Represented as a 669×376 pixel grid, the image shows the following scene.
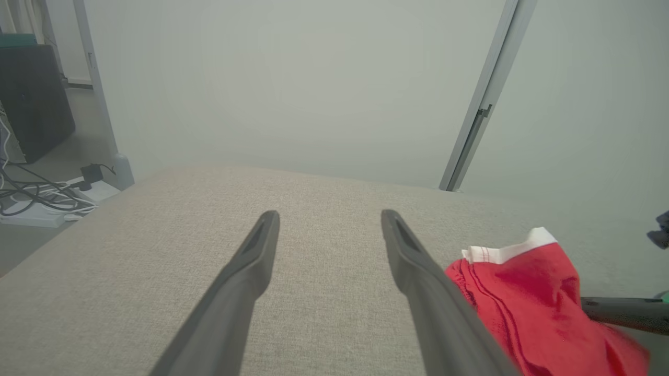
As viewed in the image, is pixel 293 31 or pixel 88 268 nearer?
pixel 88 268

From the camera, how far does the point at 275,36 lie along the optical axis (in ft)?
1.933

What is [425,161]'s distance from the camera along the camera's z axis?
29.26 inches

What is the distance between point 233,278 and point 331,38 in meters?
0.662

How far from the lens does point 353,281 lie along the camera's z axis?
0.244 m

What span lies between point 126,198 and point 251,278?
14.37 inches

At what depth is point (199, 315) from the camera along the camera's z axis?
59mm

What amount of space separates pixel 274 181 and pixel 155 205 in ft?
0.542

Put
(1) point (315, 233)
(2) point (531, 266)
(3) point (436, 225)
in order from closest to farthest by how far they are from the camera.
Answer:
1. (2) point (531, 266)
2. (1) point (315, 233)
3. (3) point (436, 225)

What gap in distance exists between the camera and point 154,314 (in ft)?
0.645

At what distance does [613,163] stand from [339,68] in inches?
33.62

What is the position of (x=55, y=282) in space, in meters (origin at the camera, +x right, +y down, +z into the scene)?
(-0.248, 0.073, 0.213)

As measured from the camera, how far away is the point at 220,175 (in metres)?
0.413

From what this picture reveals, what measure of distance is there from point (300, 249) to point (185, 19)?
2.073 feet

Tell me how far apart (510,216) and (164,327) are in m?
0.471

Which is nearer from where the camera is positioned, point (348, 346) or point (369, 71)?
point (348, 346)

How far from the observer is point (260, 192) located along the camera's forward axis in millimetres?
372

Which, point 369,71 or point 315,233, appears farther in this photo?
point 369,71

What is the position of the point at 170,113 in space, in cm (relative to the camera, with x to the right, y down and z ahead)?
(-43.5, -23.2, 66.5)

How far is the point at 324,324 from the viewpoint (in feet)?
0.670

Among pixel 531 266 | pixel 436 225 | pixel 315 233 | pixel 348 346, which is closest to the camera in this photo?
pixel 348 346

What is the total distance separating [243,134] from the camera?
0.696 metres

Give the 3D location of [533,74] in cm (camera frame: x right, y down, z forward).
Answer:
(51.0, -32.3, 63.2)
